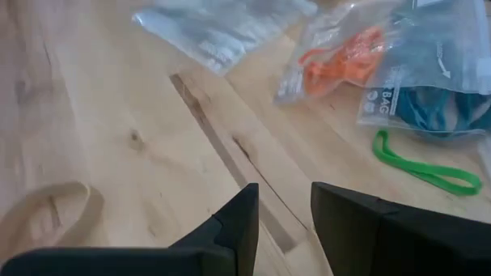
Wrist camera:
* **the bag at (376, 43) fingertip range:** 0.187 m
